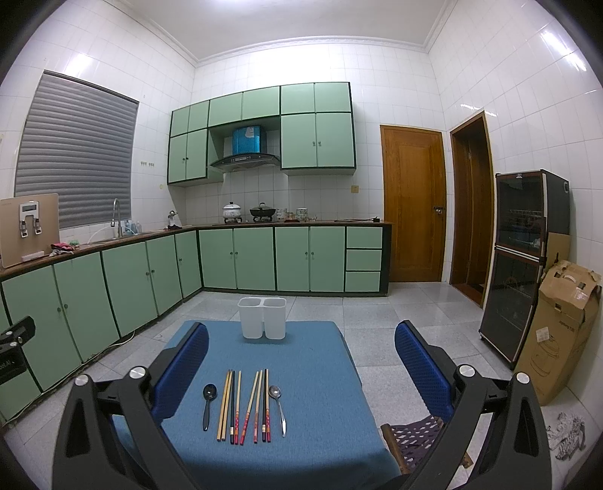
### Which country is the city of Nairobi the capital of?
Kenya

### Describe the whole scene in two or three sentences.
This is a kitchen with white tiled walls, green cabinets and a wooden door. In the foreground, chopsticks, two spoons and a white holder sit on a surface covered in blue cloth. Two robot arms or grippers reach in from the sides, and a cardboard box leans near a dark cabinet on the right.

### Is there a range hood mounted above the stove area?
Yes, there is.

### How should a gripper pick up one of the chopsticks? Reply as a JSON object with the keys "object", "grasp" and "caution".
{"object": "chopstick", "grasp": "pinch it across its narrow width near the middle", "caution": "avoid catching the neighbouring chopsticks"}

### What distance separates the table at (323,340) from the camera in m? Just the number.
0.71

